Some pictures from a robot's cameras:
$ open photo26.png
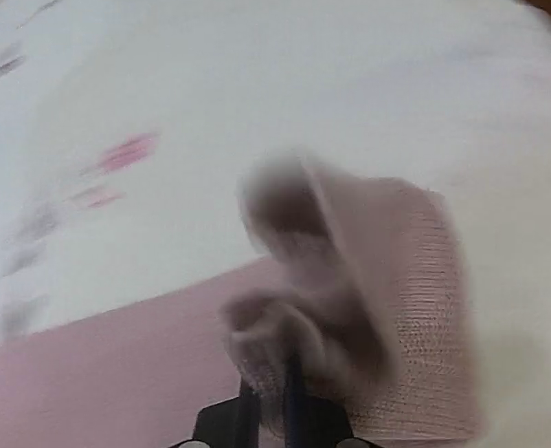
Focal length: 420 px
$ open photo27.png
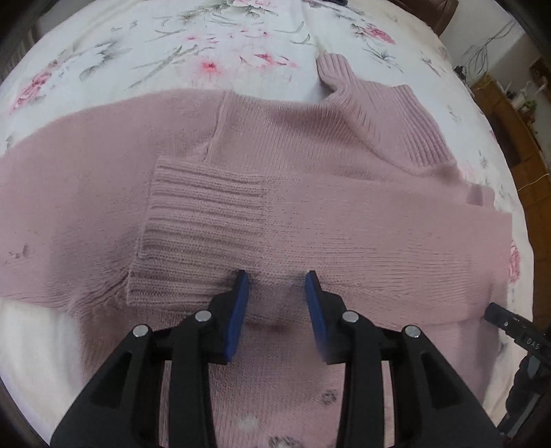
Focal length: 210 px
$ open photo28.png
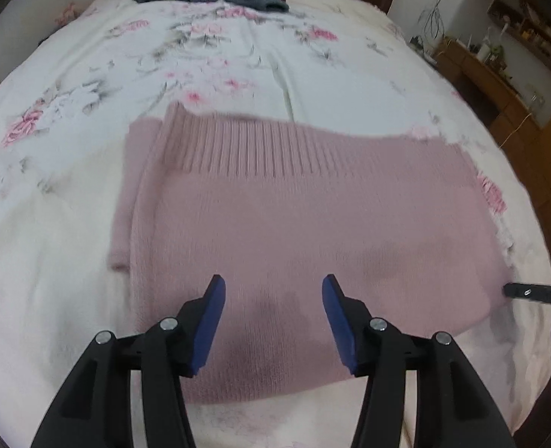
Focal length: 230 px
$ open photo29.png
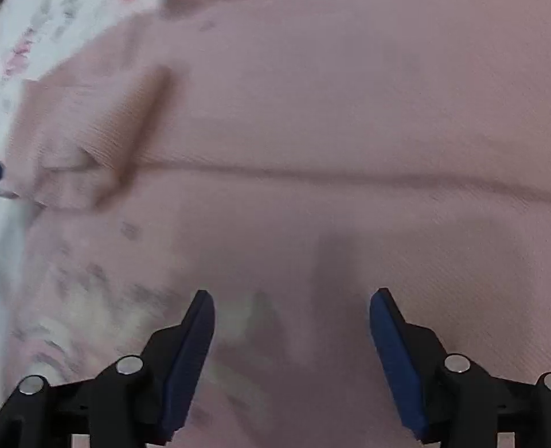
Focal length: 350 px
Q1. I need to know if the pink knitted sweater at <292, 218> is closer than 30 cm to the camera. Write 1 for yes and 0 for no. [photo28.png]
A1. 1

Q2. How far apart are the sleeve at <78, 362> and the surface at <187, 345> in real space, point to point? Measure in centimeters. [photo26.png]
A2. 7.8 cm or so.

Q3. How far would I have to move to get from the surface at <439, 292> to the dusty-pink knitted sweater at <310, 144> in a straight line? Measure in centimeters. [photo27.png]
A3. Roughly 16.5 cm in a straight line.

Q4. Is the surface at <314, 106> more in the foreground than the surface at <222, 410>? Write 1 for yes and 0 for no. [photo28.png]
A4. 0

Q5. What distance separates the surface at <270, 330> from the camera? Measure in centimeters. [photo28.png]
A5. It's 14.7 cm away.

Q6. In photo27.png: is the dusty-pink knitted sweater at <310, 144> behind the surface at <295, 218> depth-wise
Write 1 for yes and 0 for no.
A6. 1

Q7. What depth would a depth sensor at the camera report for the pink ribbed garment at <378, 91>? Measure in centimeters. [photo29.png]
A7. Maybe 15.6 cm.

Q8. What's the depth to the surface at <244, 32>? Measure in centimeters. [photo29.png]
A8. Maybe 20.9 cm.

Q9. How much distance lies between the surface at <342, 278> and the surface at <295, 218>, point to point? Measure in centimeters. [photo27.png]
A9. I get 4.7 cm.

